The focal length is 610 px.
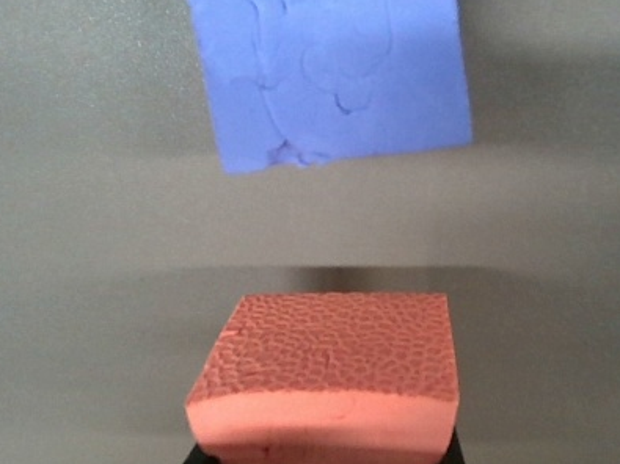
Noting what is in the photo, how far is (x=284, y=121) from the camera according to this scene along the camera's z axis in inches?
5.76

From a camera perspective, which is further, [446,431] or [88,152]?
[88,152]

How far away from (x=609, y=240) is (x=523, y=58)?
69mm

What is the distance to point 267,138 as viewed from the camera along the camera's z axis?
14.8cm

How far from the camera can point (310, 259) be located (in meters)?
0.22

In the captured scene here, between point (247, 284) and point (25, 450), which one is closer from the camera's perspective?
point (247, 284)

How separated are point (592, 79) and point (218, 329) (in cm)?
15.7

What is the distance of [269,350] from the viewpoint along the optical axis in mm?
151

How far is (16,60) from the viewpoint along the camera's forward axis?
0.699 ft

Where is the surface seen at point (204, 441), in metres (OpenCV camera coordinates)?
(-0.023, 0.046, 0.136)

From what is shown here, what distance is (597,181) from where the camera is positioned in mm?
195

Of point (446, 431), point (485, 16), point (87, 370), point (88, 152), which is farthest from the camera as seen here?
point (87, 370)

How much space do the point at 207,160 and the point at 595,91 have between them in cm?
13.0

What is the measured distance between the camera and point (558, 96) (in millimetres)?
190

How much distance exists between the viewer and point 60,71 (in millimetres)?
212

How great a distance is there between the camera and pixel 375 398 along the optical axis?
128 millimetres

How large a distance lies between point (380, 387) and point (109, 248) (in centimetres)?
13.4

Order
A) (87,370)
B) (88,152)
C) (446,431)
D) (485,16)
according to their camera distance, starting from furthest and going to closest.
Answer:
(87,370)
(88,152)
(485,16)
(446,431)

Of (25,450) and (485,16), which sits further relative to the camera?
(25,450)

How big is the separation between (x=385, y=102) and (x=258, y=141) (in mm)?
32

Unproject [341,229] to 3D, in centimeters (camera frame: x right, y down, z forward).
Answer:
(1.1, -0.1, 21.3)

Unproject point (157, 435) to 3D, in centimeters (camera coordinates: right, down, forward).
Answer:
(-6.0, 8.1, 24.7)

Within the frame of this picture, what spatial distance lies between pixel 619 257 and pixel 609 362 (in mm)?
40
